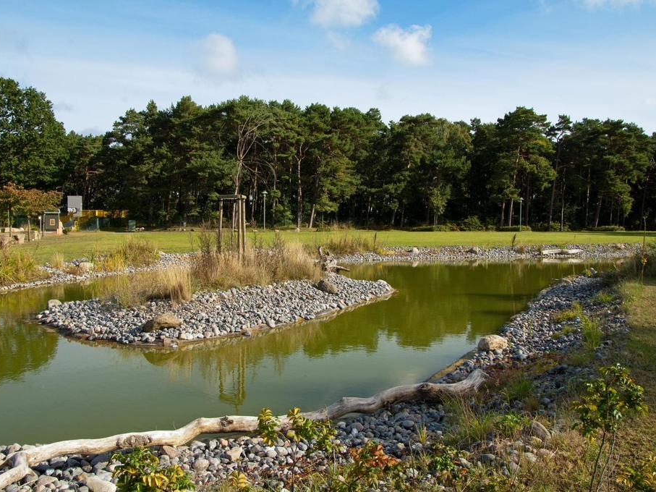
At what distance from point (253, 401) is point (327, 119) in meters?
34.4

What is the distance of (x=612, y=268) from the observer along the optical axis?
1601 cm

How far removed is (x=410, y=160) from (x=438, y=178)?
8.85 feet

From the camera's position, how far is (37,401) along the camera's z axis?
236 inches

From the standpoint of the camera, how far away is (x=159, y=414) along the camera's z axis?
570 cm

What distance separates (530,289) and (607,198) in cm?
3133

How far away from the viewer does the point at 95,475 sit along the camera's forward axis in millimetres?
3940

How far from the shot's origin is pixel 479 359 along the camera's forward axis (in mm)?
7267

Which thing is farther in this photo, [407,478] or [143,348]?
[143,348]

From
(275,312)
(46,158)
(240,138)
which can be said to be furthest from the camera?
(46,158)

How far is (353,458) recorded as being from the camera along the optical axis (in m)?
3.61

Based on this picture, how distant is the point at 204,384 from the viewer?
675 cm

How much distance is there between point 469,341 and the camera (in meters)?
9.21

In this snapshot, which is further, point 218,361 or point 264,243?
point 264,243

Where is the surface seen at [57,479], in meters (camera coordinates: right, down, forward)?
(-2.07, 1.78, 3.90)

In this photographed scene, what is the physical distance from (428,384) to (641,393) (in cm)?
278

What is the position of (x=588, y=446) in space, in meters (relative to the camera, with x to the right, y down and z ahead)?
(1.84, 1.42, 3.71)

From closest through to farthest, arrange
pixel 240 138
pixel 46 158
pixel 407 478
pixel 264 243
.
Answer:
1. pixel 407 478
2. pixel 240 138
3. pixel 264 243
4. pixel 46 158

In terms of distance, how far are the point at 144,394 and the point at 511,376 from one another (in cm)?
437

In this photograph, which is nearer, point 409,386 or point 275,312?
point 409,386

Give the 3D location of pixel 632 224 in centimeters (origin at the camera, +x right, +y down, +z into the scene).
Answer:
(2576, -181, 4455)

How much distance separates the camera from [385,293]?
1390 cm

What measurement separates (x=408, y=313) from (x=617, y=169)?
36.3 metres
